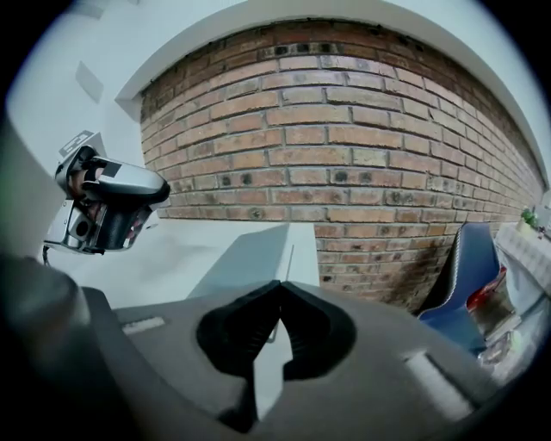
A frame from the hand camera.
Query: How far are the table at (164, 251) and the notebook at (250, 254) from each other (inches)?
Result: ~10 in
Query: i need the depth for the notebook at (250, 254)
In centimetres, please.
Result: ~29 cm
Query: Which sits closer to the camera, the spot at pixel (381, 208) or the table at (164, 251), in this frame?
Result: the table at (164, 251)
